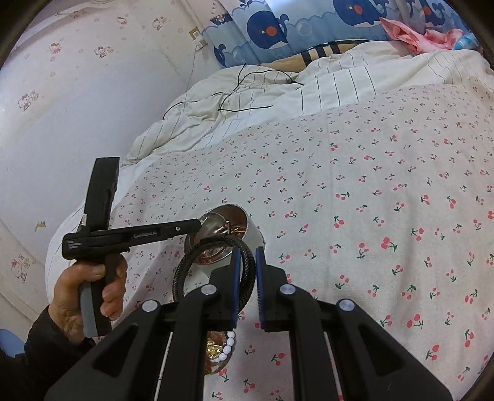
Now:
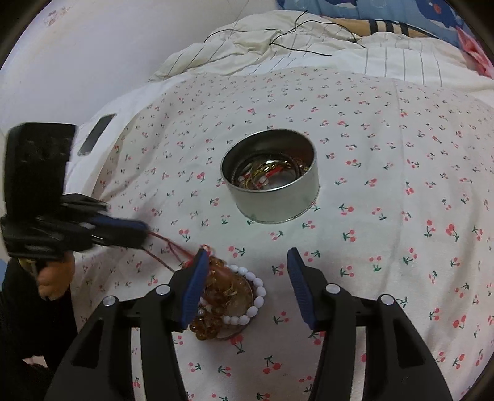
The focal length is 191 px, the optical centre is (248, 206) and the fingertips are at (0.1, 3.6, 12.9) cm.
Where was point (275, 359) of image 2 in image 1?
[250, 381]
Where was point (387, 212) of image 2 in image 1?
[317, 251]
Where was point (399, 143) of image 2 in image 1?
[329, 180]
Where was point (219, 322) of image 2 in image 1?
[206, 360]
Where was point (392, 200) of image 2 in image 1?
[321, 239]
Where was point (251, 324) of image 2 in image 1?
[230, 359]
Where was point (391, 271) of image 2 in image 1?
[327, 298]
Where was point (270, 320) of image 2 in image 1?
[242, 353]
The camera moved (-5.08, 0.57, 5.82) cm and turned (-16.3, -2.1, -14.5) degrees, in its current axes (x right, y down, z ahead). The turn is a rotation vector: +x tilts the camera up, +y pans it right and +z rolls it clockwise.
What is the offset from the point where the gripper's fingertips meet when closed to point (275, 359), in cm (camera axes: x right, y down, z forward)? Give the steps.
In image 1: (250, 381)
Lens distortion: too large to triangulate
Depth by eye ≈ 11.1 cm
Right of the camera ≈ 2.1 cm
Down from the camera ≈ 11.9 cm
From the fingertips = (right, down, depth) - fingertips = (2.1, 11.9, 11.1) - (0.1, 3.6, 12.9) = (2.0, 8.3, -1.8) cm
Would closing now pinch that exact spot? no
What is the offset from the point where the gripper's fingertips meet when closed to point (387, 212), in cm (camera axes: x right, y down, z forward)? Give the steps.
In image 1: (317, 251)
Lens distortion: too large to triangulate
Depth by eye ≈ 13.9 cm
Right of the camera ≈ 12.7 cm
Down from the camera ≈ 0.5 cm
From the fingertips = (right, down, depth) - fingertips = (12.7, 0.5, 13.9) - (0.1, 3.6, 12.9) = (12.6, -3.1, 1.0) cm
Would closing now pinch that exact spot? no
